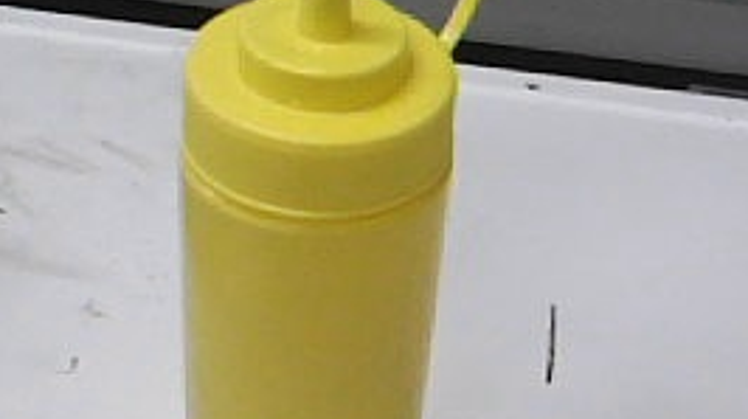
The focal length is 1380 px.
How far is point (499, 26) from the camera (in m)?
0.60
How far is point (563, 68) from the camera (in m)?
0.61
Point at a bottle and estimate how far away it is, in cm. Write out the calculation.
Pixel: (319, 88)
Opposite edges: (184, 137), (444, 185)
Span in pixels = sqrt((444 - 184)^2 + (185 - 137)^2) = 264 px
Actual span: about 5.8 cm
Distance from the camera = focal length * actual span / span in pixels = 1380 * 5.8 / 264 = 30.3 cm
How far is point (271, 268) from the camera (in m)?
0.30
